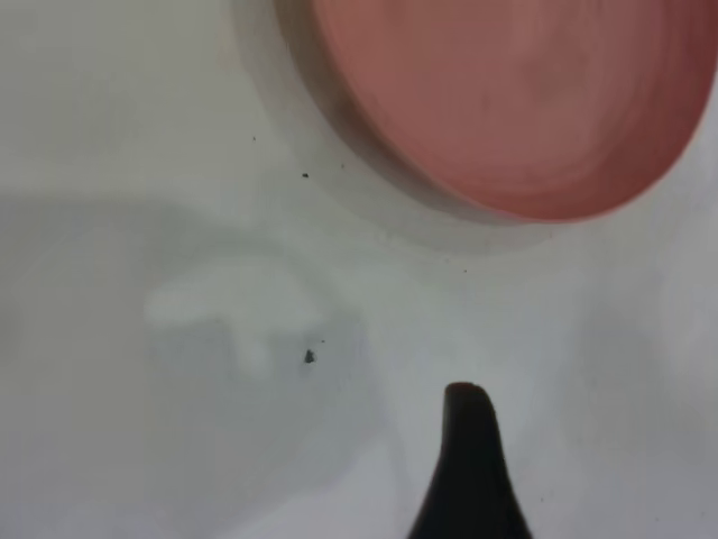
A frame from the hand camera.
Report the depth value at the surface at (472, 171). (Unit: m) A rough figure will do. 0.27 m
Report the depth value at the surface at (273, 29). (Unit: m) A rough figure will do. 0.24 m
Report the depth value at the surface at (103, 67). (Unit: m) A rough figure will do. 0.21 m
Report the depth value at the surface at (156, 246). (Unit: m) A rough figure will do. 0.22 m
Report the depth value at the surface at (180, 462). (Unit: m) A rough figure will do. 0.23 m
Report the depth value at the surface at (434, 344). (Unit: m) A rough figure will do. 0.27 m
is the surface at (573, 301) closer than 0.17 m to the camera nope
